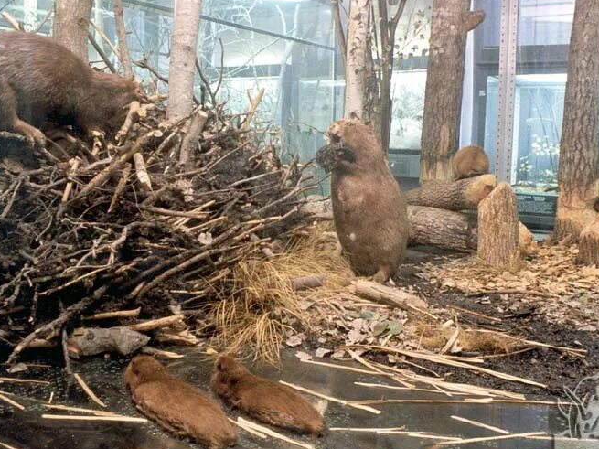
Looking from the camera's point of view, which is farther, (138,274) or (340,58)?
(340,58)

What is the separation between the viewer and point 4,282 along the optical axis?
341 cm

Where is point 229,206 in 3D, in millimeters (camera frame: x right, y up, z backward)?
(-486, 127, -4442)

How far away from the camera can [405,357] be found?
3684mm

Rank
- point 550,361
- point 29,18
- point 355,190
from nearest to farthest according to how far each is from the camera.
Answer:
point 550,361, point 29,18, point 355,190

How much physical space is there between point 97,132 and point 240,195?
1065 millimetres

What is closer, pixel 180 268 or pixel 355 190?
pixel 180 268

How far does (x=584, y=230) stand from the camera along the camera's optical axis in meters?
4.53

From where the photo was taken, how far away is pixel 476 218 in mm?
5331

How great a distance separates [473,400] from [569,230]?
2.03 meters

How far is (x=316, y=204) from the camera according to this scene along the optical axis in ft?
18.7

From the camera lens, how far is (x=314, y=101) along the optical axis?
535 centimetres

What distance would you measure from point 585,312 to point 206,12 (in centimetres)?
369

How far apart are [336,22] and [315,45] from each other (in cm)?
26

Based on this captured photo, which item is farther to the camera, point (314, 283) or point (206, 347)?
point (314, 283)

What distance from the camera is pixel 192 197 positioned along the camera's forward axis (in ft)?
14.4

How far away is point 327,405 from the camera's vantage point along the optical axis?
2982mm

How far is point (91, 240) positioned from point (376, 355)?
1.77m

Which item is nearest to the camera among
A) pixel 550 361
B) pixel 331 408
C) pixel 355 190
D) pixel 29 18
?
pixel 331 408

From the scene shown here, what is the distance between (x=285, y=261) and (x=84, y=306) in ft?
5.72

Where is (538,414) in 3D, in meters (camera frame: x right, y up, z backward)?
(1.09, -0.87, -2.91)

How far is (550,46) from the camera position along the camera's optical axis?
14.8 feet

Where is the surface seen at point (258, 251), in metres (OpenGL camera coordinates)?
(-0.30, -0.19, -4.66)
